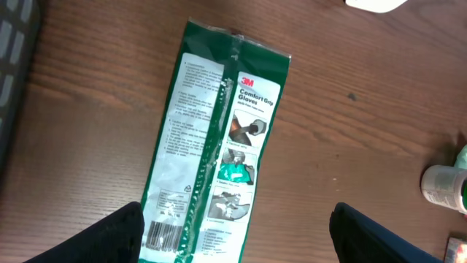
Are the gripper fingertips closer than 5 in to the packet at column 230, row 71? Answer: no
